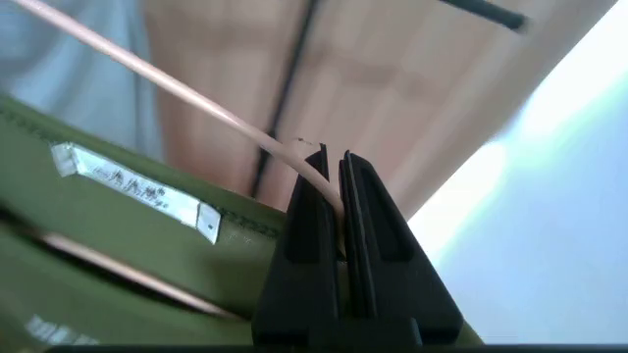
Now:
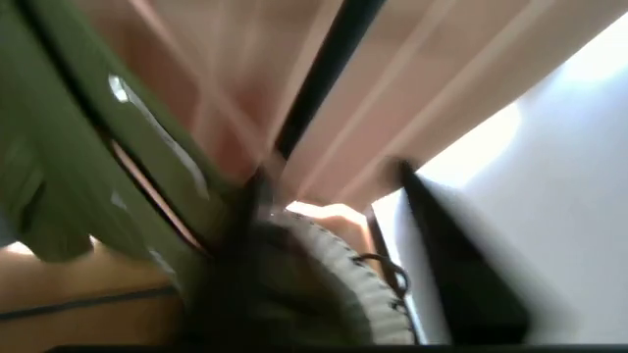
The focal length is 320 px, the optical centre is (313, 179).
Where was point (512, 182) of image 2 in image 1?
[496, 216]
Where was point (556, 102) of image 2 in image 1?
[523, 146]
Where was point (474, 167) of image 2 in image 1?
[466, 205]
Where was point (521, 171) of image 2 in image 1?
[502, 205]
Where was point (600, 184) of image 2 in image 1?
[563, 211]
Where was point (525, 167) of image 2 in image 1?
[505, 201]
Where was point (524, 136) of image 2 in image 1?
[502, 175]
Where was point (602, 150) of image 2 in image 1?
[561, 182]
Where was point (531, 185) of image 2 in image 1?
[511, 217]
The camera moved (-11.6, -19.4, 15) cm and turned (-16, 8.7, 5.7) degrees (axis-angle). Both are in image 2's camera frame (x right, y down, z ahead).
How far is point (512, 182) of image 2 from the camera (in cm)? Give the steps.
In image 1: (496, 216)
Lens distortion: small
Without the rotation = (496, 216) rotated by (16, -8.7, -5.7) degrees = (436, 111)
Shift in x = 436 - 512 = -76 px
Pixels from centre = 436 - 313 = 123 px
Depth = (focal length * move right - pixels from centre * move ahead) / shift = (320 * (-11.6) - 123 * 15) / (-76) = (-3712 - 1845) / (-76) = -5557 / (-76) = 73.1 cm
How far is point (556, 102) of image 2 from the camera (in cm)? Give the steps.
In image 1: (523, 146)
Lens distortion: small
Without the rotation = (523, 146) rotated by (16, -8.7, -5.7) degrees = (463, 39)
Shift in x = 463 - 556 = -93 px
Pixels from centre = 463 - 313 = 150 px
Depth = (focal length * move right - pixels from centre * move ahead) / shift = (320 * (-11.6) - 150 * 15) / (-93) = (-3712 - 2250) / (-93) = -5962 / (-93) = 64.1 cm
